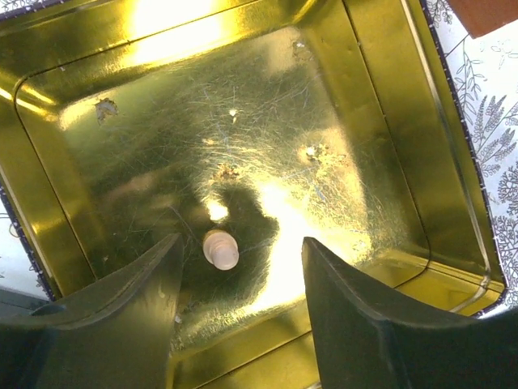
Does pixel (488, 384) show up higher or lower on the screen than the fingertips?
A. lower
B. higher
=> A.
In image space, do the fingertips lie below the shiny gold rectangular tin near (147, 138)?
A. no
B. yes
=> B.
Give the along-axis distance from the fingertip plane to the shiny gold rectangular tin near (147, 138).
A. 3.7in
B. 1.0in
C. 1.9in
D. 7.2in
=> C.
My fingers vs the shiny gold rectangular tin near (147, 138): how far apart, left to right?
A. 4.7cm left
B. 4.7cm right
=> A.
